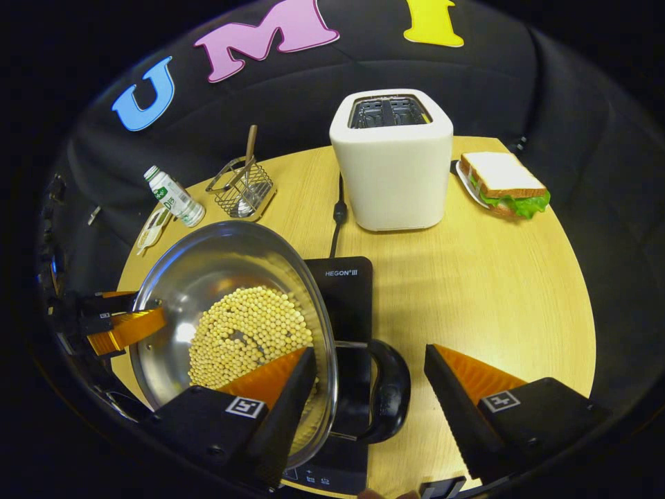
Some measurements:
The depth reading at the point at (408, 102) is 23 cm.
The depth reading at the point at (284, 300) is 21 cm.
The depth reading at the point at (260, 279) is 23 cm.
